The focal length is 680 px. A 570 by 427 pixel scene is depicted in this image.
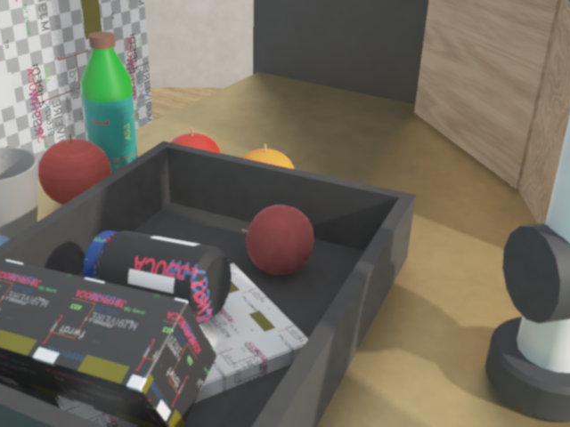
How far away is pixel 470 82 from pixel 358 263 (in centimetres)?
46.4

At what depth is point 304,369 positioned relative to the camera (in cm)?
45.7

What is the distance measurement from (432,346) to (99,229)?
0.346 metres

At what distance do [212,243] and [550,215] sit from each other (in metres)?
0.362

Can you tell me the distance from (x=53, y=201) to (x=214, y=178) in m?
0.204

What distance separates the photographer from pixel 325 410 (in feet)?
1.726

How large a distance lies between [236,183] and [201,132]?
0.909 feet

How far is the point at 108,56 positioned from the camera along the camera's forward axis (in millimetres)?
792

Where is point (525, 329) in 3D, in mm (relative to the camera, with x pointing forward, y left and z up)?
(533, -187, -91)

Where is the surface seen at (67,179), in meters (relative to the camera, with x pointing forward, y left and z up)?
(0.750, 0.244, 0.038)

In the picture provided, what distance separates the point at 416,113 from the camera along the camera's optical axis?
1.089 metres

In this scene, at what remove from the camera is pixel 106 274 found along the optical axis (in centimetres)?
57.2

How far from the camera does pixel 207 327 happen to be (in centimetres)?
58.0

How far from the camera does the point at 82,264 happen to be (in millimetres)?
672

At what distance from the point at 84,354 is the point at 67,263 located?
0.225m

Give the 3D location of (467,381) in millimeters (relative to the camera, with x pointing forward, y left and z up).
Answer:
(561, -150, -138)

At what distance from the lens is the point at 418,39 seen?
108.9 centimetres

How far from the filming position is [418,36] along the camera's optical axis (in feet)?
3.563
